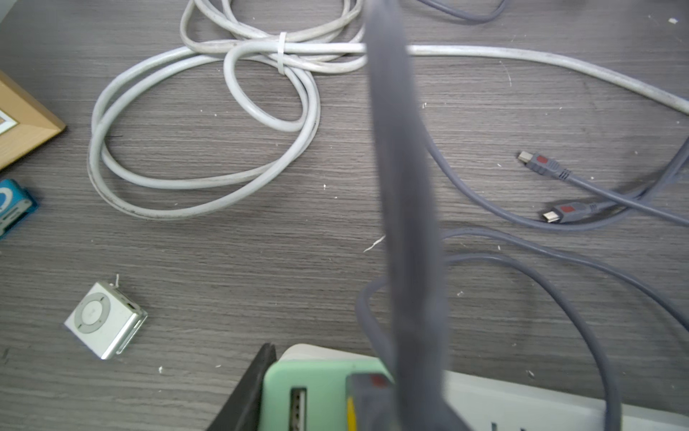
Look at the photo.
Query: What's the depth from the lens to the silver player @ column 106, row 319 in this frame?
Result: Roughly 14.9 centimetres.
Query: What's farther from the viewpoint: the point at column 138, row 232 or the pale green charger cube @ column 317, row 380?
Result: The point at column 138, row 232.
